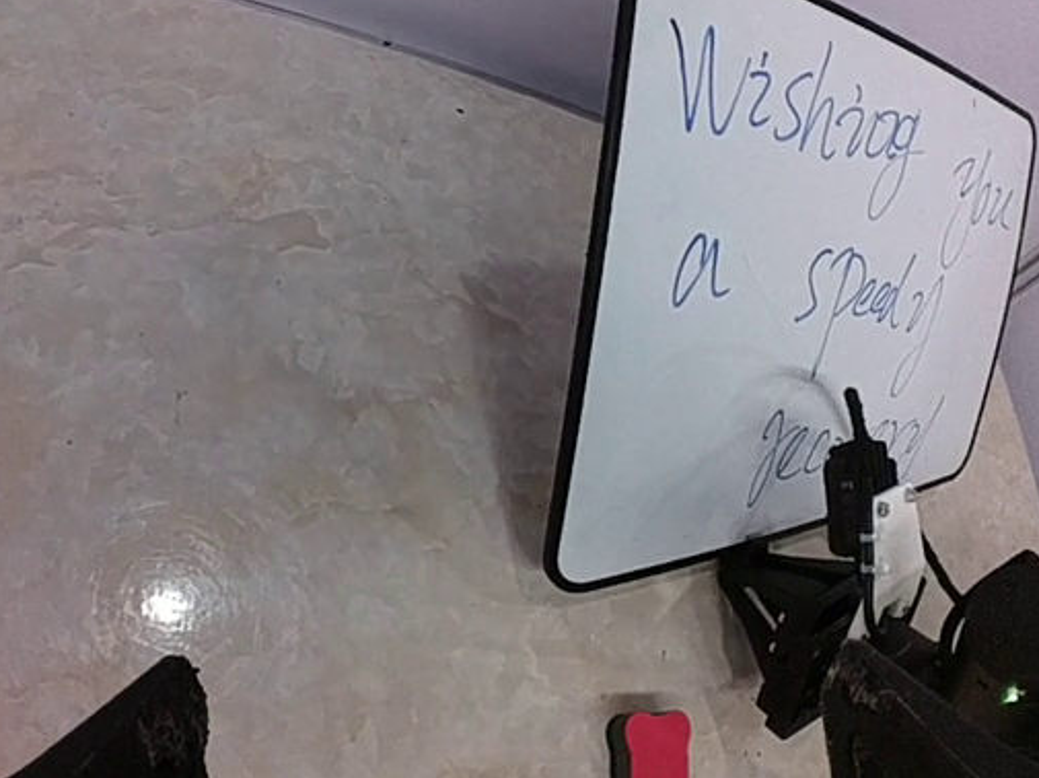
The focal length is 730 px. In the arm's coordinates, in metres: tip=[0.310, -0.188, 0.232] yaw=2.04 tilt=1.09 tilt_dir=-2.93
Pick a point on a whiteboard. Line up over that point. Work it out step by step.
Whiteboard: pixel (811, 204)
Spot straight below the gripper: (275, 729)
Error right in the picture: about 0.197 m
Error up in the picture: about 0.225 m
Picture right, in the arm's axes = (cos(yaw), sin(yaw)) = (cos(2.04), sin(2.04)) = (-0.452, 0.892)
Picture up, in the arm's axes = (-sin(yaw), cos(yaw)) = (-0.892, -0.452)
Move = error right * picture right + error up * picture up = 0.197 * (-0.452, 0.892) + 0.225 * (-0.892, -0.452) = (-0.290, 0.074) m
Goal = tip + move = (0.310, -0.188) + (-0.290, 0.074) = (0.020, -0.114) m
Distance to move = sqrt((-0.290)^2 + 0.074^2) = 0.299 m
Lined up before moving (within 0.02 m)? 0.299 >= 0.02, so no
